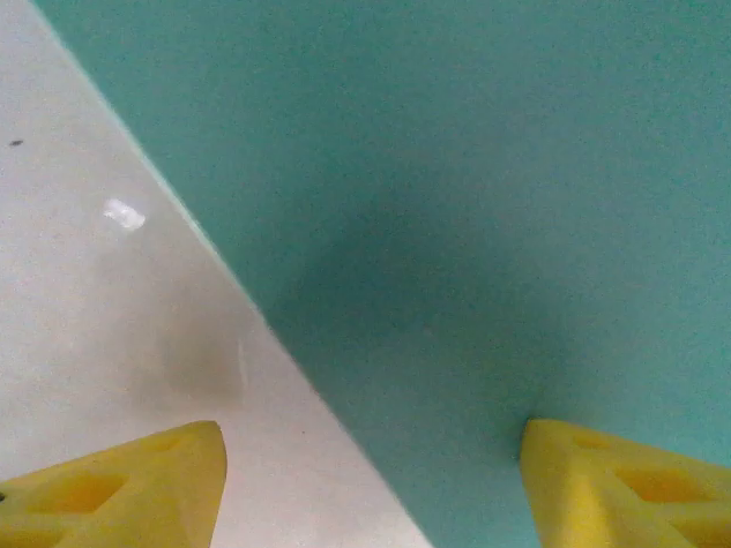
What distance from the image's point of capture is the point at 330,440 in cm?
11.0

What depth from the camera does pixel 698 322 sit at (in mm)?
102

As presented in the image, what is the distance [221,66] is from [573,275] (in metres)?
0.078

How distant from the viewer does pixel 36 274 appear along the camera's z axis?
0.287 feet

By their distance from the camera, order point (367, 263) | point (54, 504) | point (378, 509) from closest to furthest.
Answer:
point (54, 504), point (367, 263), point (378, 509)

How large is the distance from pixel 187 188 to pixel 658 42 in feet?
0.286

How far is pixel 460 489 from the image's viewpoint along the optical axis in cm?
10.7

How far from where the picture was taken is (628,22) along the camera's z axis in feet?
0.254

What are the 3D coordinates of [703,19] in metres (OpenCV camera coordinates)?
(0.059, -0.044, 0.078)

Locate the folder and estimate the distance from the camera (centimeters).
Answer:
[515,171], 8.5 centimeters

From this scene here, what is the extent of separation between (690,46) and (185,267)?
0.333 ft

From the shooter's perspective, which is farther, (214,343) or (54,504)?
(214,343)

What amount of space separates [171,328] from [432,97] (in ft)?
0.226

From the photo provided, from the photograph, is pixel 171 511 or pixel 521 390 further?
pixel 521 390

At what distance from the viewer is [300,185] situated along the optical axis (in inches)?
3.23

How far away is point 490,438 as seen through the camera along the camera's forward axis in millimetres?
103

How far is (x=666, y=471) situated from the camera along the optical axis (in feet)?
0.230

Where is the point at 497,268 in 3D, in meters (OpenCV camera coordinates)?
(0.026, -0.001, 0.091)
